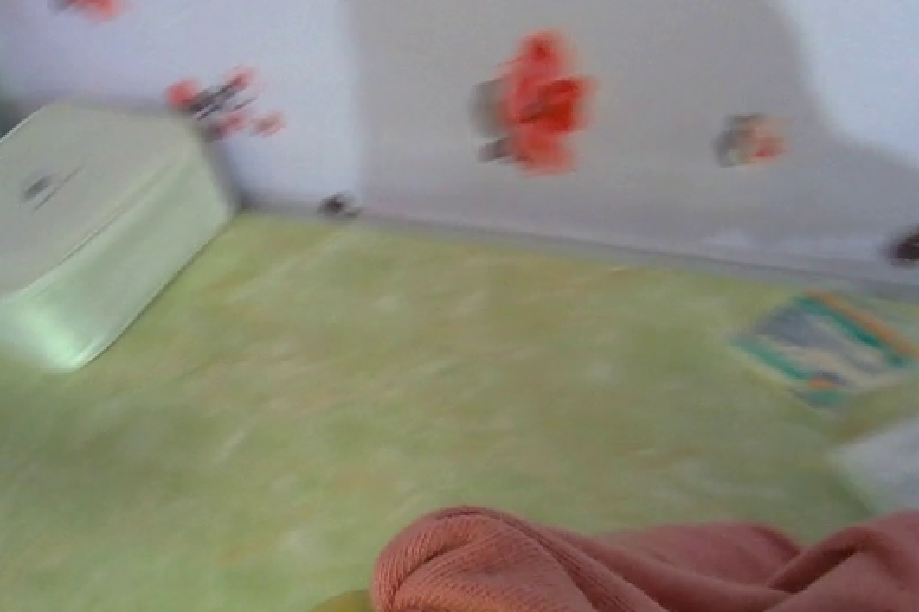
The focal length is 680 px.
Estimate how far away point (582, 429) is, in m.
0.464
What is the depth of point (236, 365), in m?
0.556
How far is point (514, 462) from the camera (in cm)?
45.8
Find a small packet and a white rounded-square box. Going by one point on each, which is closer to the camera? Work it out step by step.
Small packet: at (828, 350), depth ~ 46.1 cm
White rounded-square box: at (51, 251), depth ~ 54.4 cm
Depths: 46.1 < 54.4
Closer: small packet
